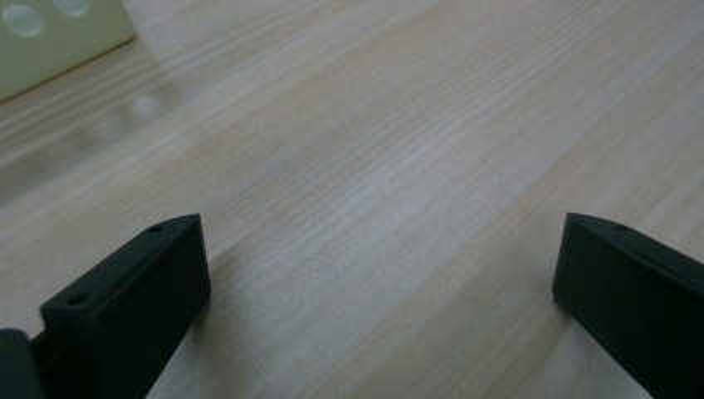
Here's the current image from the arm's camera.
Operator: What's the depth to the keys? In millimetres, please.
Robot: I can't tell, because I don't see any keys.
